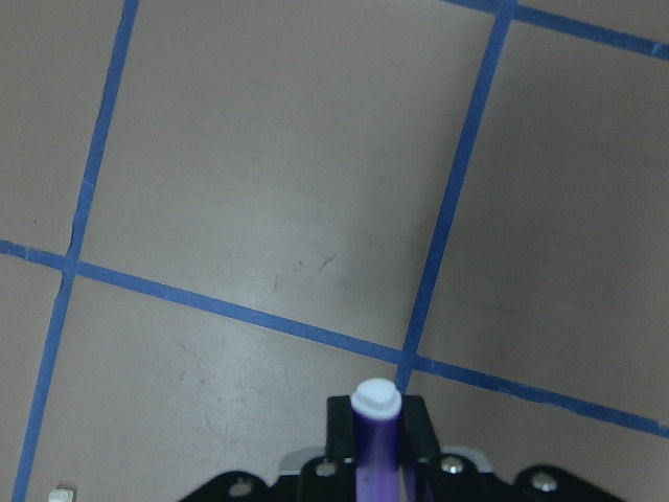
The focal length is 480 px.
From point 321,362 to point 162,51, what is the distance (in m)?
0.238

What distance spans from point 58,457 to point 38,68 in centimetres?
27.6

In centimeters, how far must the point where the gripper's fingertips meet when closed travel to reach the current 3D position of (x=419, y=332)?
17.9

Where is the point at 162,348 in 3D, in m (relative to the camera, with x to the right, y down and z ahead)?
(-0.123, 0.068, 0.342)

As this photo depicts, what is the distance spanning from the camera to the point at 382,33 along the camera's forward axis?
32.1cm

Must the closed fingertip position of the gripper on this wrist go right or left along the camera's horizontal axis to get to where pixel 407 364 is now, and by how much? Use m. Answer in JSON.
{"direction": "right", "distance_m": 0.036}

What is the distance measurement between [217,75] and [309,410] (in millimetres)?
238

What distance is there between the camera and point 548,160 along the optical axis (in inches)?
12.67

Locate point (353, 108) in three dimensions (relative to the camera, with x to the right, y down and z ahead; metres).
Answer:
(0.011, -0.097, 0.325)

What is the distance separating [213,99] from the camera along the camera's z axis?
32.9cm

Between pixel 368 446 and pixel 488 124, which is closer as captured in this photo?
pixel 368 446

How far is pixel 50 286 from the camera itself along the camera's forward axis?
1.122 feet

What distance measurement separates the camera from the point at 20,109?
334 mm

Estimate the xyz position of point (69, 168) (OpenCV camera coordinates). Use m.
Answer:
(-0.186, -0.058, 0.336)

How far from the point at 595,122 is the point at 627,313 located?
0.129 meters

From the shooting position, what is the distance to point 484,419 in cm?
33.6

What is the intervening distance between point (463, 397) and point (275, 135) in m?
0.222

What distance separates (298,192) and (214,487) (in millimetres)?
243

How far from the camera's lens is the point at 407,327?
0.334m

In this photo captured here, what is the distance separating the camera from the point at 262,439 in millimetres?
343

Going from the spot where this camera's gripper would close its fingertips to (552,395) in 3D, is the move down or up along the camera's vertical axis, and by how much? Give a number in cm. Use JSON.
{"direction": "down", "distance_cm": 4.1}

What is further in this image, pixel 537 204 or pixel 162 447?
pixel 162 447

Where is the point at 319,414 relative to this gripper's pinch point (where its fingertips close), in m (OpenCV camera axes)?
(-0.025, 0.056, 0.180)

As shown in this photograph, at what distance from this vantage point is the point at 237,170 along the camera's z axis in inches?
13.04

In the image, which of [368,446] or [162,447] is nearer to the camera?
[368,446]

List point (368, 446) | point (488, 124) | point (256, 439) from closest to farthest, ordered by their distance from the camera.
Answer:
point (368, 446), point (488, 124), point (256, 439)

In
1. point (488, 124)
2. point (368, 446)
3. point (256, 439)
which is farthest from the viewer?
point (256, 439)
